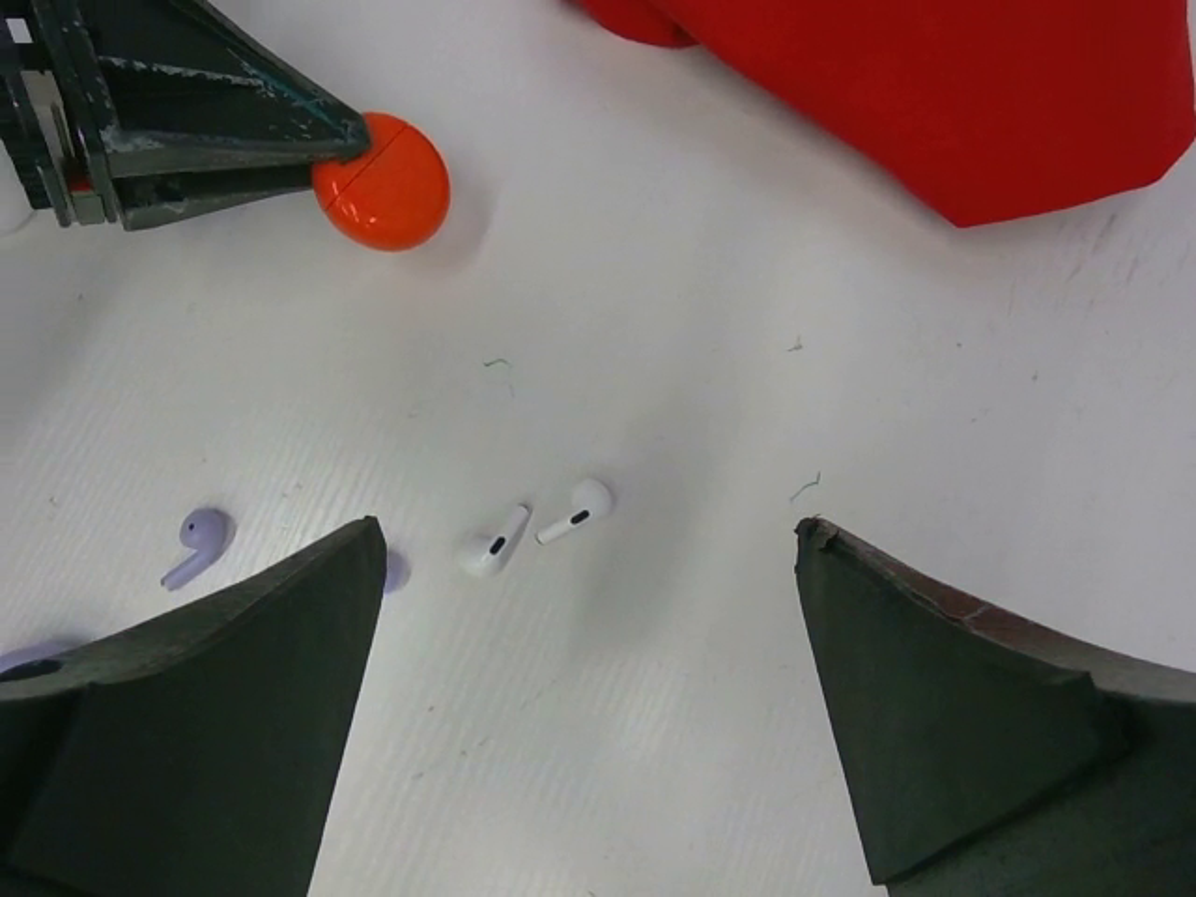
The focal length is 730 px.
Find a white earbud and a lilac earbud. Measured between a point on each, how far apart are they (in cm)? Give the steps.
White earbud: at (499, 539), depth ≈ 27.7 cm
Lilac earbud: at (197, 546), depth ≈ 27.0 cm
Gap across the image ≈ 11.2 cm
Depth gap = 27.7 - 27.0 = 0.7 cm
Distance = √(gap across the image² + depth gap²) = √(11.2² + 0.7²) = 11.2 cm
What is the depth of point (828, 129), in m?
0.296
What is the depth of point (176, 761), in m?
0.075
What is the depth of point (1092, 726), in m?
0.062
